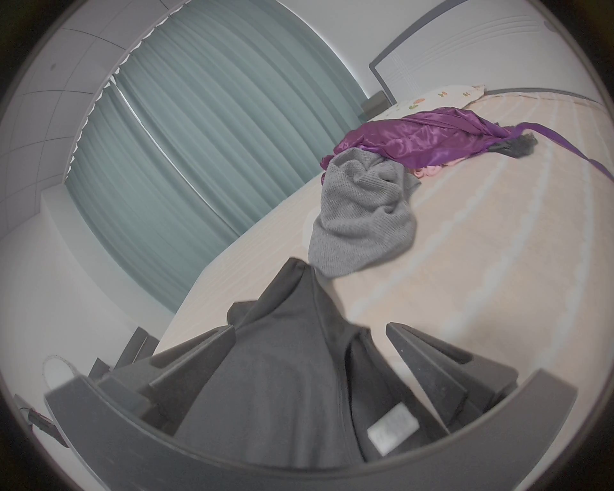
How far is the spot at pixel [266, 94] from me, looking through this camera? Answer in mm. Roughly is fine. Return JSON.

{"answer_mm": 1032}

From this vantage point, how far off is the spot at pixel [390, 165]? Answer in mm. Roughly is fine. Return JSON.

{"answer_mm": 222}

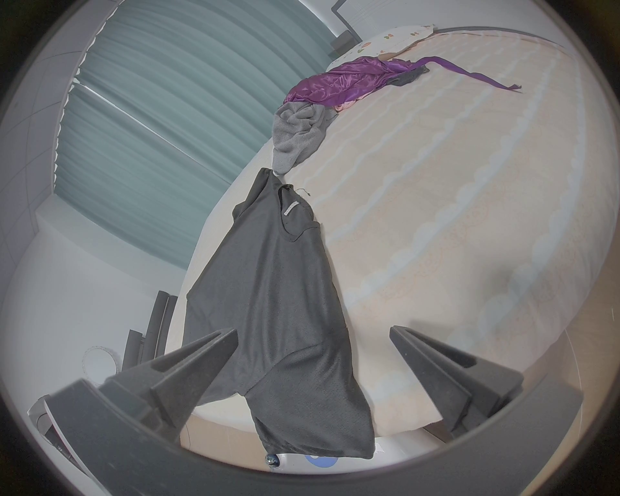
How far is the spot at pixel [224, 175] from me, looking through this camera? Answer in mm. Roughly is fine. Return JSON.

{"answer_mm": 1528}

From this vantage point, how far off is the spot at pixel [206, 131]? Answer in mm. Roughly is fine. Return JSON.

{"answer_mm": 1186}

